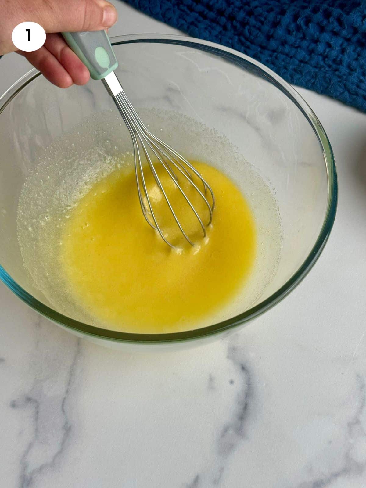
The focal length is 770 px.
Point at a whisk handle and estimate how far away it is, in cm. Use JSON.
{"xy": [93, 52], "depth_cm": 48.9}
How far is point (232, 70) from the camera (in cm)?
58.3
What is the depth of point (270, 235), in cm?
56.8
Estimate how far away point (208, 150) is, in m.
0.621
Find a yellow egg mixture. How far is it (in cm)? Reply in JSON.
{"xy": [147, 262], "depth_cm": 56.2}
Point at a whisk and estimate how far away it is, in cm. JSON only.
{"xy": [143, 138], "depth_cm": 58.8}
